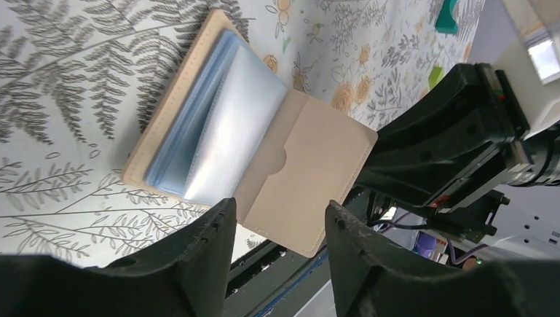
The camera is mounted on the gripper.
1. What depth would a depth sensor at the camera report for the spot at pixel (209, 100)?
6.8 in
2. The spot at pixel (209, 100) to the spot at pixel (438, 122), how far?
6.2 in
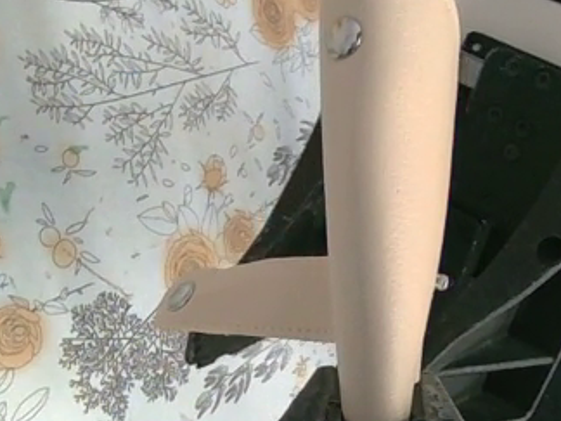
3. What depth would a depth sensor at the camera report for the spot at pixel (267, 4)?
18.3 in
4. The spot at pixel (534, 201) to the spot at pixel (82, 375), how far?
8.7 in
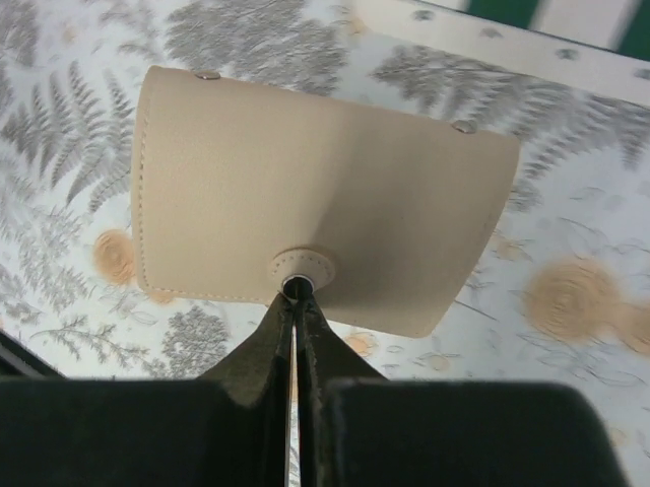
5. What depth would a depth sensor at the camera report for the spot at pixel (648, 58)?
8.6 in
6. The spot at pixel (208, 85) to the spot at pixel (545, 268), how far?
8.0 in
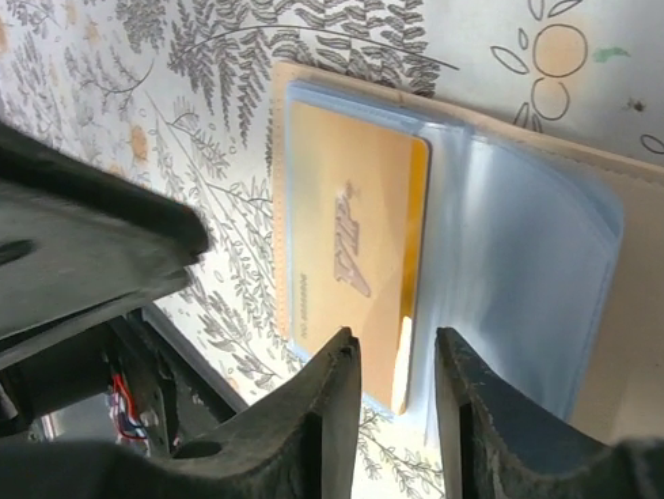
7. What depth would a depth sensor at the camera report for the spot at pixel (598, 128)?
4.6 in
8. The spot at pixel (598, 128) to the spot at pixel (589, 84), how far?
0.4 in
